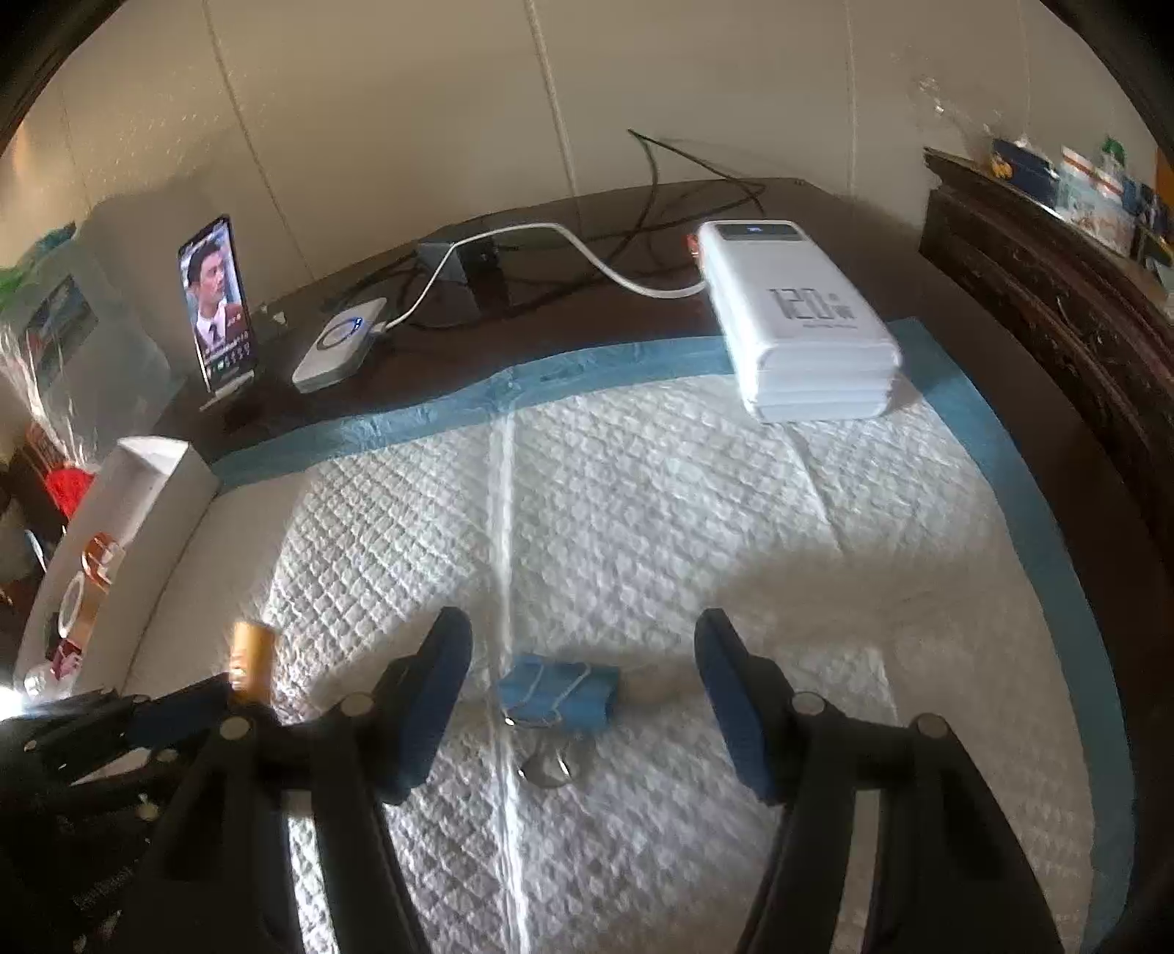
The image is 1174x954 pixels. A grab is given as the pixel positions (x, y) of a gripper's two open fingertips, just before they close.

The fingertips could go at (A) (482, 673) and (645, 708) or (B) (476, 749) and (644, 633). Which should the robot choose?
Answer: A

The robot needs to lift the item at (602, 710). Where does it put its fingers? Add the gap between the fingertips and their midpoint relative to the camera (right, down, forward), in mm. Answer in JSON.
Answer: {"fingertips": [[464, 688], [667, 695]], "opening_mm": 65, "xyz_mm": [-7, 61, 128]}

